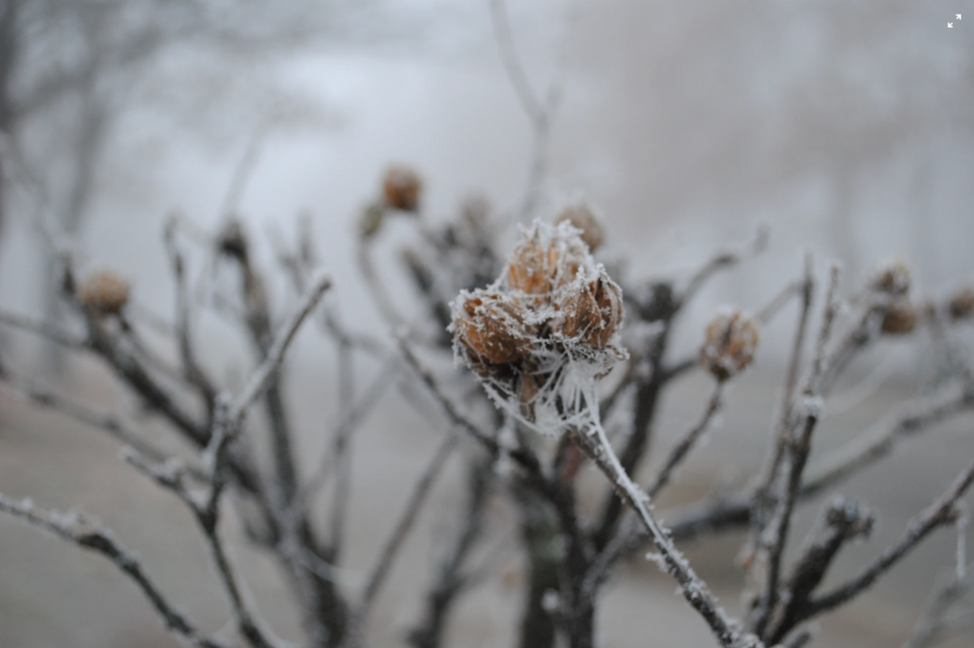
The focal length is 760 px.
<question>camera to the brown seed pod at (492, 329) distance pls
Give it in centimetres.</question>
<answer>16.0 cm</answer>
<question>Tell me the distance from the viewpoint to the bare branch at (797, 461). Give it in centimetres.</question>
<answer>21.7 cm</answer>
<question>How far apart, point to point, are the brown seed pod at (492, 329) and the bare branch at (797, 461) in centimetres?</question>
<answer>11.1 cm</answer>
<question>The brown seed pod at (492, 329): how wide in centimetres?</question>
<answer>1.7 cm</answer>
